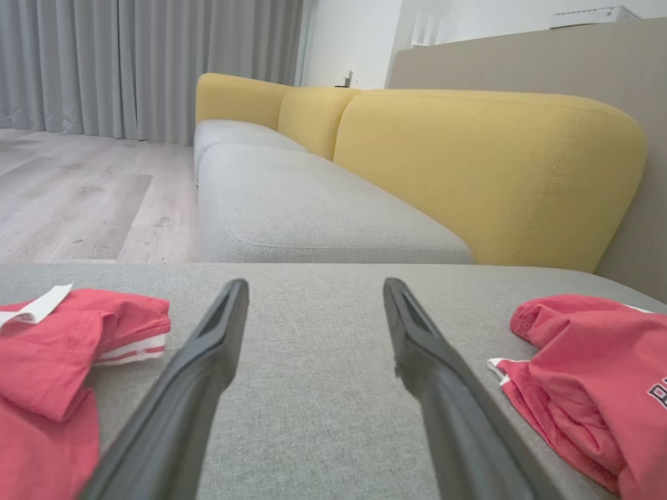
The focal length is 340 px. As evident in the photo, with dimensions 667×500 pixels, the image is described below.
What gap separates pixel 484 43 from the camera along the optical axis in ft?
4.07

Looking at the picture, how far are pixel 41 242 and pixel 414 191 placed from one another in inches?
49.03

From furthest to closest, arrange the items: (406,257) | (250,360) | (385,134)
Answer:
1. (385,134)
2. (406,257)
3. (250,360)

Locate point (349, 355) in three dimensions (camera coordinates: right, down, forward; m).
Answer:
(0.012, 0.084, 0.269)

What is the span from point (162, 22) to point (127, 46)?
1.194ft

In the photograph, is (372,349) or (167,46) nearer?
(372,349)

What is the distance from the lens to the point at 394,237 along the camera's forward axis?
69.4 centimetres

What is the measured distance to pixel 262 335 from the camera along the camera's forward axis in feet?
0.90

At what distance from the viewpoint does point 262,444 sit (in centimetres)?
18.7

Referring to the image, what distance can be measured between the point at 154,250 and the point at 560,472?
1250mm

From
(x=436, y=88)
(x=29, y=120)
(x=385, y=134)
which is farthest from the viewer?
(x=29, y=120)

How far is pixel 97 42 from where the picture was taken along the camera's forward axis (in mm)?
2729

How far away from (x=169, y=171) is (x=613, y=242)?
2307 millimetres

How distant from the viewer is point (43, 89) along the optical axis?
269.7 centimetres

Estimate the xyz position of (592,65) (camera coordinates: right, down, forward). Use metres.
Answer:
(0.669, -0.478, 0.901)

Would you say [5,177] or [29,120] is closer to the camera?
[5,177]

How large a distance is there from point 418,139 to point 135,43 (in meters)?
3.01

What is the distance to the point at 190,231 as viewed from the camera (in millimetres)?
1382

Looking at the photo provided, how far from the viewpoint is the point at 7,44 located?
2489 millimetres

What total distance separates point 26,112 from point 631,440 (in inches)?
156.32

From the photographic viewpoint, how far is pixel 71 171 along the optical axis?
186.5cm

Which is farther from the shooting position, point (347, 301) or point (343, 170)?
point (343, 170)

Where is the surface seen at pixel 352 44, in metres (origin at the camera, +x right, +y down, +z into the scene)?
(0.120, -1.309, 2.207)
